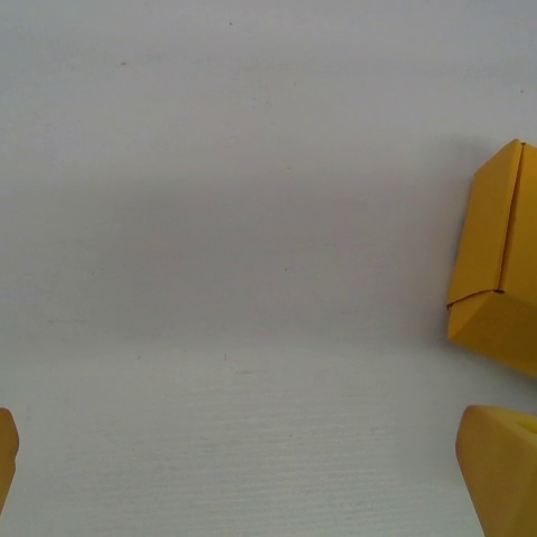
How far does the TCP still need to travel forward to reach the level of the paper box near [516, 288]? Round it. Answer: Roughly 12 cm.
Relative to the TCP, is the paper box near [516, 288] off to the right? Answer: Yes.
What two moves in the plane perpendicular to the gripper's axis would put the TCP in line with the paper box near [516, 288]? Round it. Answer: Right by 14 cm; down by 3 cm.
